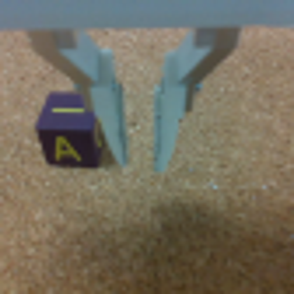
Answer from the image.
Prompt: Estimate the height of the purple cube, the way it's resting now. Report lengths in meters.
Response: around 0.036 m

